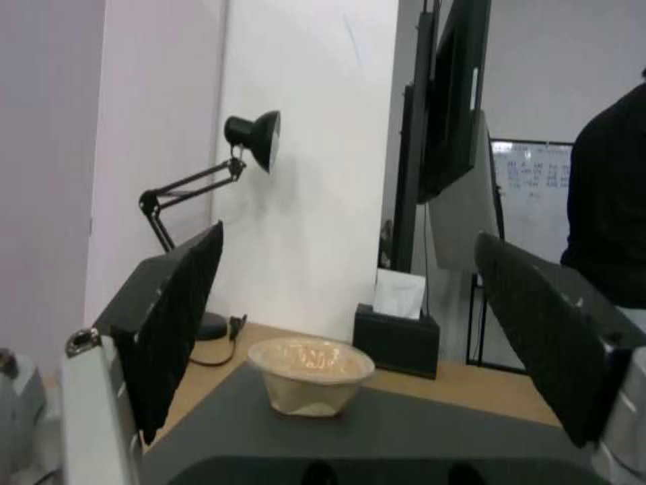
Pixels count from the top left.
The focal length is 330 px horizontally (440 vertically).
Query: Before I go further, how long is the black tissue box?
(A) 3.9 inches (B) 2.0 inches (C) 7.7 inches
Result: C
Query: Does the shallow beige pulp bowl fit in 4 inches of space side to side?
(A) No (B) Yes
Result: A
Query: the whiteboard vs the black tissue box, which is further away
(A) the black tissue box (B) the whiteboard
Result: B
